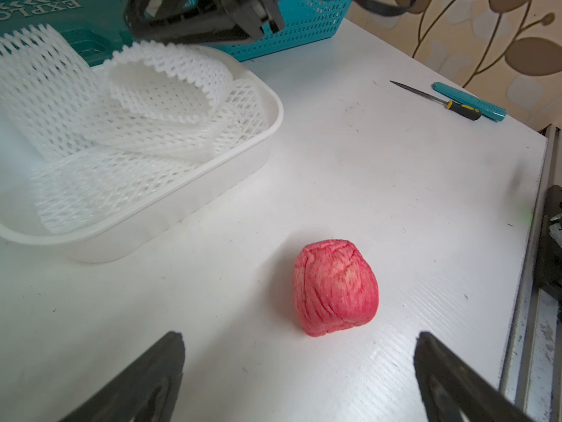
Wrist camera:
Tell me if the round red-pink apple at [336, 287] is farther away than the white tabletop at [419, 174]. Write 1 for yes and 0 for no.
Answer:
0
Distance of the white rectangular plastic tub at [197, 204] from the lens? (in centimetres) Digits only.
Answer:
24.6
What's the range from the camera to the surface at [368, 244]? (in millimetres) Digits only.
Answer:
256
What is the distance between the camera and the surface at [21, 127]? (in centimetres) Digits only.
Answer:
21.2
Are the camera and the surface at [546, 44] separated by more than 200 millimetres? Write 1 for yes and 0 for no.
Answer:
1
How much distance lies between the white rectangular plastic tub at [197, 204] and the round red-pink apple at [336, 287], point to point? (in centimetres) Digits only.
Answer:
15.8
